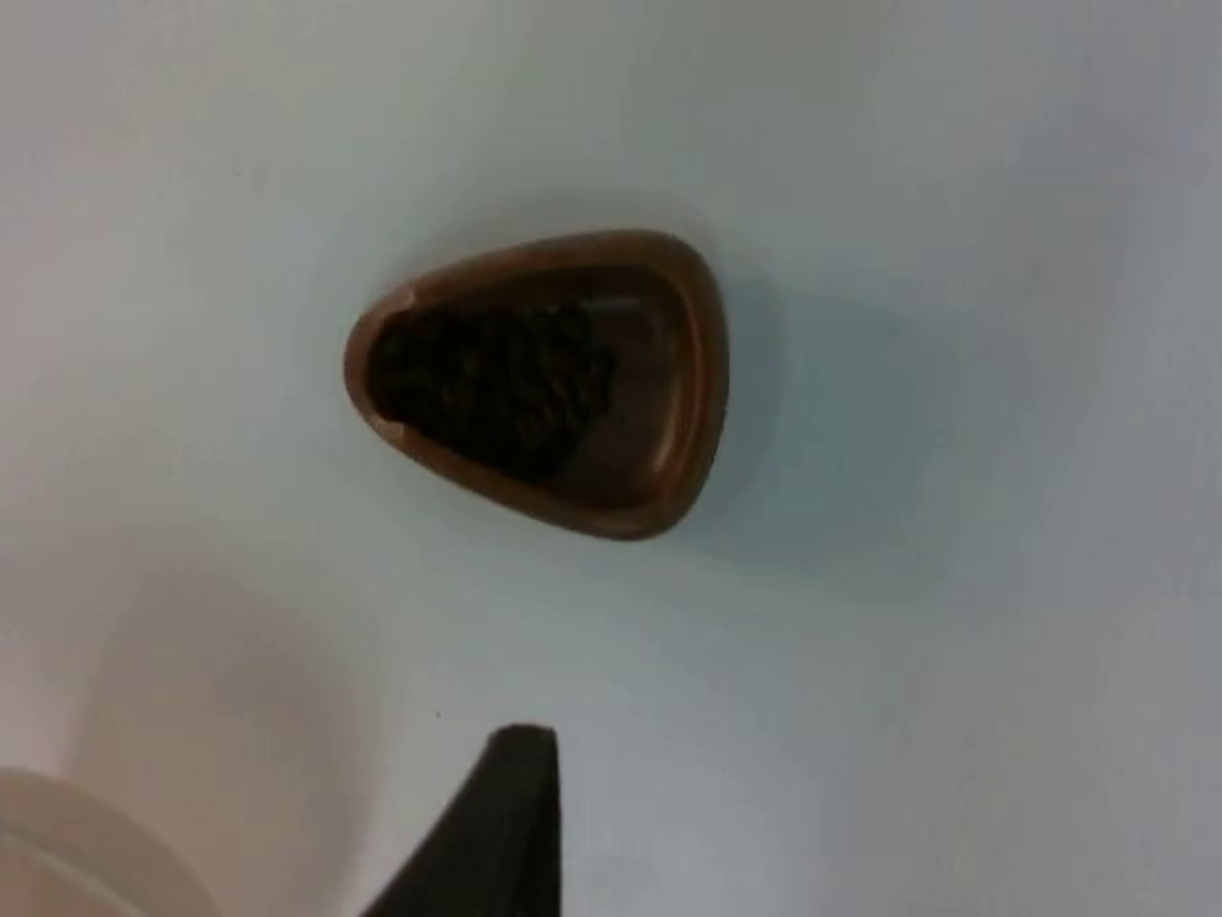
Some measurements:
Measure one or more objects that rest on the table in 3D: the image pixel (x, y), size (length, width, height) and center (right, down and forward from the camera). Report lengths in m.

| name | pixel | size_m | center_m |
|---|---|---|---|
| brown wooden bowl | [650, 297] | [0.093, 0.073, 0.027] | [-0.019, -0.016, 0.294] |

